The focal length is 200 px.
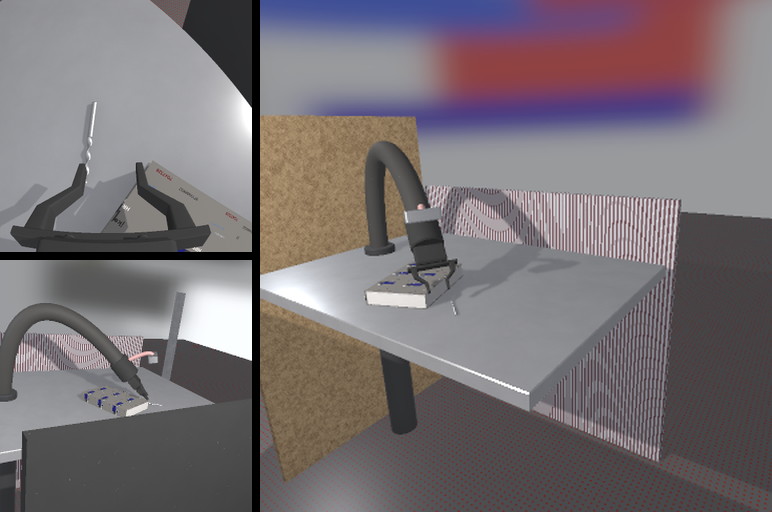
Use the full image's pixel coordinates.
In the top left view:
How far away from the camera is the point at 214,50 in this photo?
654 millimetres

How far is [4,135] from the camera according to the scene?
181mm

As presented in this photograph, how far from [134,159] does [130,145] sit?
0.013 metres

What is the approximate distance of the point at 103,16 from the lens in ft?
0.690

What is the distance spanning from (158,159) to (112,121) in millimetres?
53

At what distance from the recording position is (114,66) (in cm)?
19.3

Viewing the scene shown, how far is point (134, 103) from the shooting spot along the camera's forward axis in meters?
0.183

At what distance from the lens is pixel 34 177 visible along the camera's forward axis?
6.72 inches

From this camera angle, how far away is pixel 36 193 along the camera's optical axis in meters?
0.167

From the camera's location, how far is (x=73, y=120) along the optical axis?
0.597 feet

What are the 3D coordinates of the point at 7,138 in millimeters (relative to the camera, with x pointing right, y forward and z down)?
(-122, 180, 13)

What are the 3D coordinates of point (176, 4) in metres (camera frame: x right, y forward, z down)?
(0.293, 0.990, -0.709)

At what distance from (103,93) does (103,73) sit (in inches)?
0.84

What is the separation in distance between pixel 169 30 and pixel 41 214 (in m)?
0.211

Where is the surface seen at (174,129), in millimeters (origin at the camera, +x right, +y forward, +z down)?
(44, 177, 3)

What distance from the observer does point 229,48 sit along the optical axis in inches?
22.66
